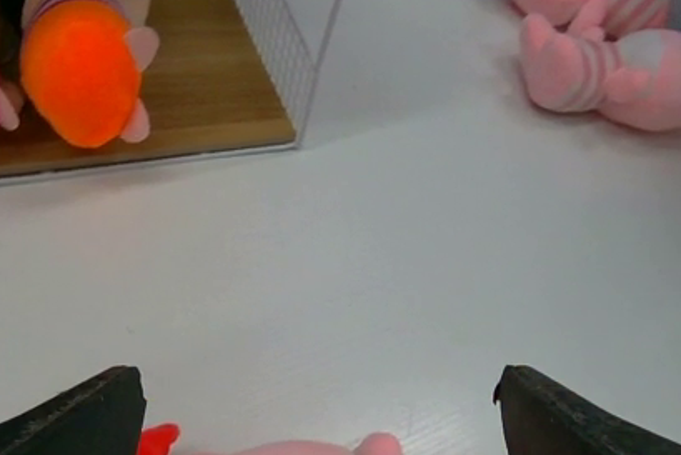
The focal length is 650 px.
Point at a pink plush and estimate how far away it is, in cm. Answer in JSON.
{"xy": [643, 79], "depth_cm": 57.7}
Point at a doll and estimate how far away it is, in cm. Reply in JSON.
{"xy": [87, 52], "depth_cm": 36.9}
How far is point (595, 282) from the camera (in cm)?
52.9
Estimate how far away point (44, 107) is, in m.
0.39
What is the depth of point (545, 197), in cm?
56.7
